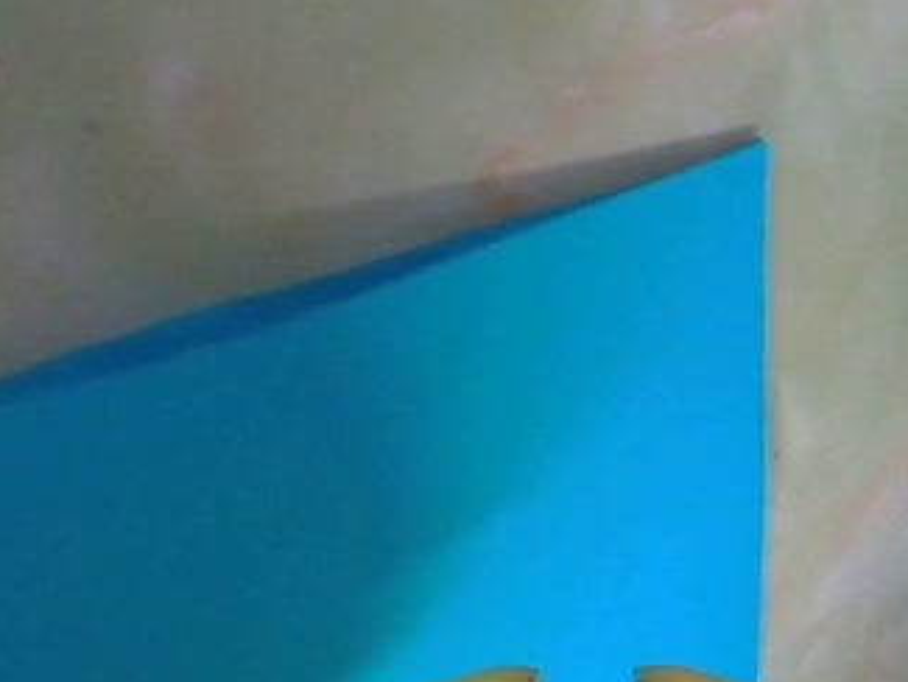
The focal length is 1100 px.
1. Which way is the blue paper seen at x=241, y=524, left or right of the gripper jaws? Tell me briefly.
left
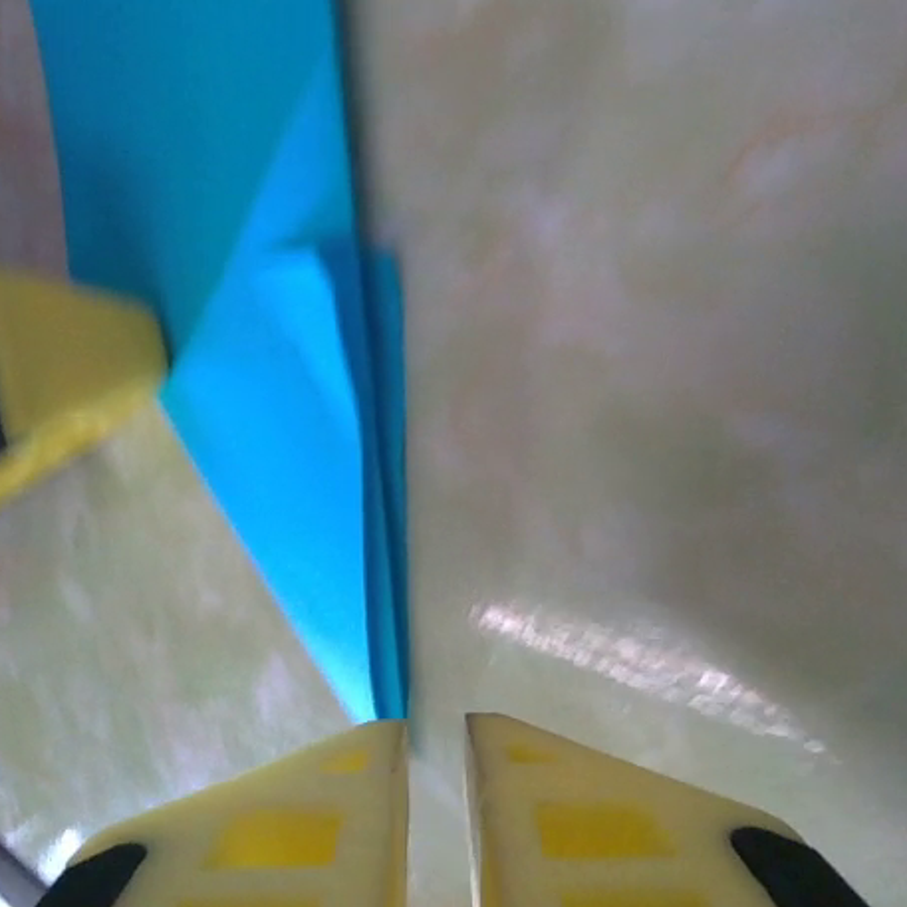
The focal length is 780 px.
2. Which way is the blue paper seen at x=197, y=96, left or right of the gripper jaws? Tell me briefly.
left
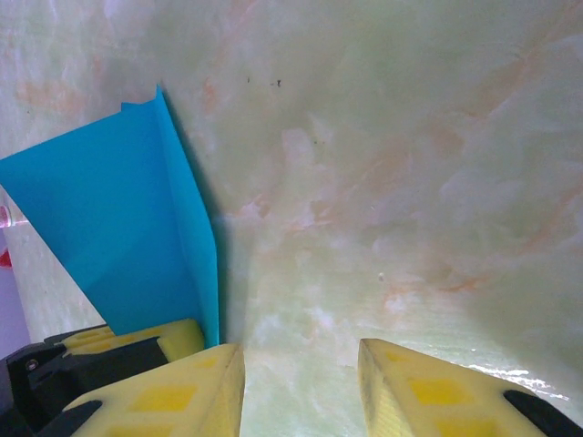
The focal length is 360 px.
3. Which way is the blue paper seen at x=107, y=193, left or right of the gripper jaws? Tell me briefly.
left
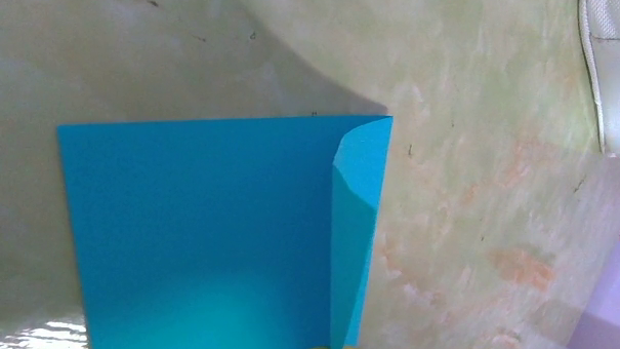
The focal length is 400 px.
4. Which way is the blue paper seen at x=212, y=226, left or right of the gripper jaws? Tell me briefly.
left
